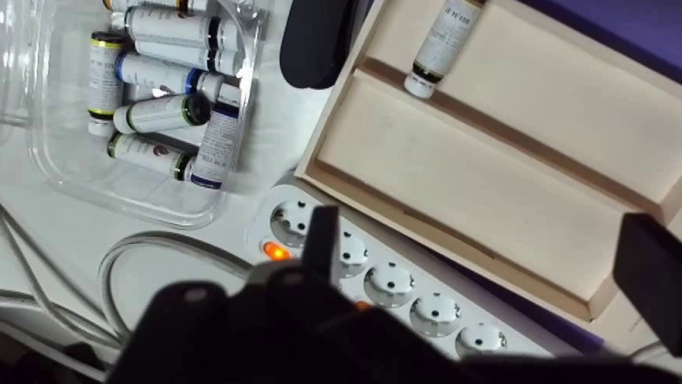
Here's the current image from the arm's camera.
Query: Could you estimate how far the surface at (34, 183) is from the camera (cm)?
Result: 50.2
Query: Give me the depth of the surface at (404, 98). Give it in cm.
Result: 39.2
Query: Checking: how far is the surface at (422, 344) from my camera right now (cm)?
Result: 9.1
Query: How far away does the surface at (651, 190) sit from the point where this was shot (cm)?
Result: 40.0
